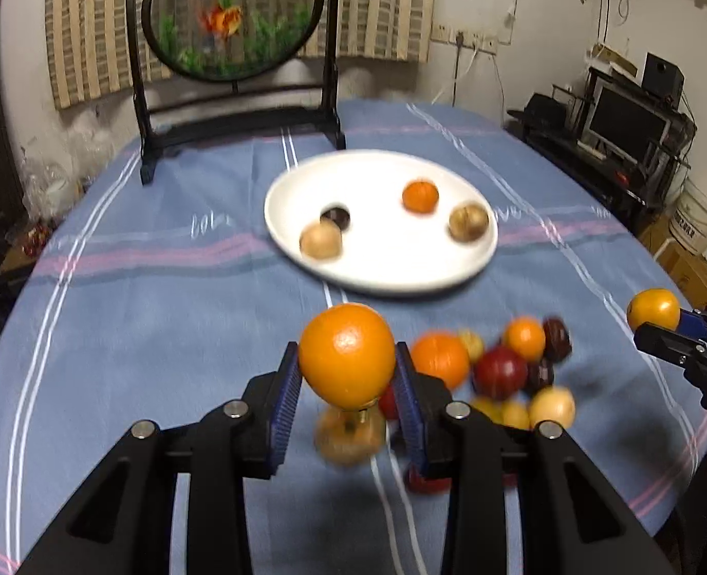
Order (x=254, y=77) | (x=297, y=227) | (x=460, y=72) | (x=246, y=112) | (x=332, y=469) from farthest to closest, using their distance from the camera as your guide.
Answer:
1. (x=460, y=72)
2. (x=246, y=112)
3. (x=254, y=77)
4. (x=297, y=227)
5. (x=332, y=469)

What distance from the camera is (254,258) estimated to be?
0.295m

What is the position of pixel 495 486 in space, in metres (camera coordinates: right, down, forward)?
(0.028, 0.039, 0.048)

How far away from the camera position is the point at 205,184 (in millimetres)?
394

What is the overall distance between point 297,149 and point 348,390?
0.487 m

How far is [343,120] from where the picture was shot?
1.930 ft

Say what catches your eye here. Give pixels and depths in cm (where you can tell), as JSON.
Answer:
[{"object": "white plate", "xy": [387, 280]}, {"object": "orange fruit", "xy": [347, 355], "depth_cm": 9.9}]

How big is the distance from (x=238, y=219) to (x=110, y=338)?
0.625 ft

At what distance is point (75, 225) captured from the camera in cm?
30.5

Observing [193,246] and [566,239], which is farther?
[566,239]

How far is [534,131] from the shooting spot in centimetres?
112.3

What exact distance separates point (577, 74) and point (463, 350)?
72.98 inches

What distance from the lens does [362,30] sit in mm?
814

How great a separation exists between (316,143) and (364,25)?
2.249ft

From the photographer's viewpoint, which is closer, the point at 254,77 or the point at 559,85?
the point at 254,77

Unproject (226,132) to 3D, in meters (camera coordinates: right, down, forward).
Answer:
(-0.222, -0.268, 0.473)

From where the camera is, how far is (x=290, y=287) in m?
0.278

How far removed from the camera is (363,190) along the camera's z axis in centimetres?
39.1
